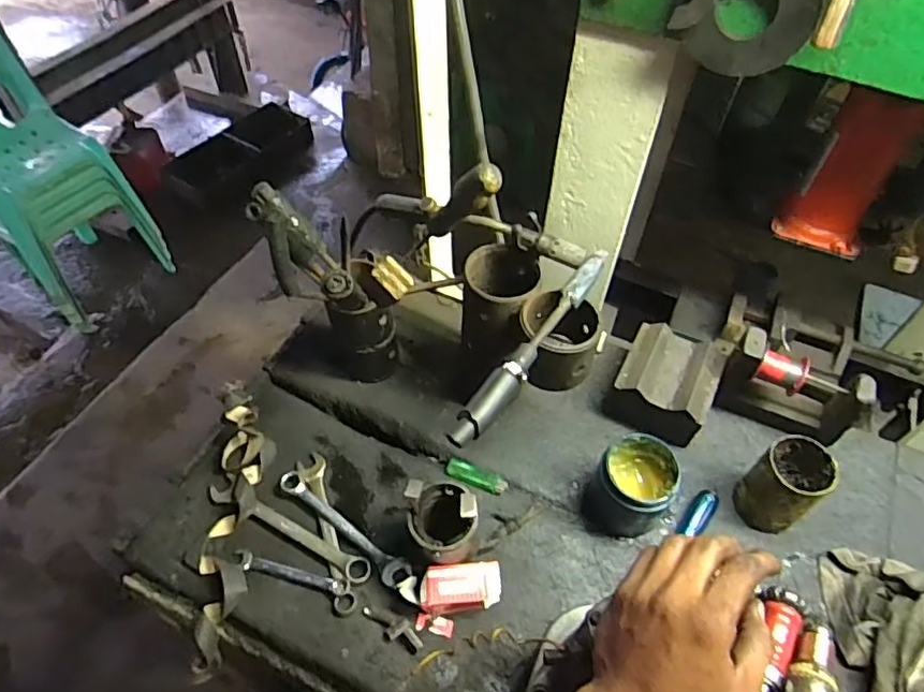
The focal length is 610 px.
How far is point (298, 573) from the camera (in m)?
0.699
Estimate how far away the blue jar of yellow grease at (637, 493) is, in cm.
72.7
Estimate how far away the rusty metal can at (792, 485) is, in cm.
72.4
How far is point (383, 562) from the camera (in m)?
0.720
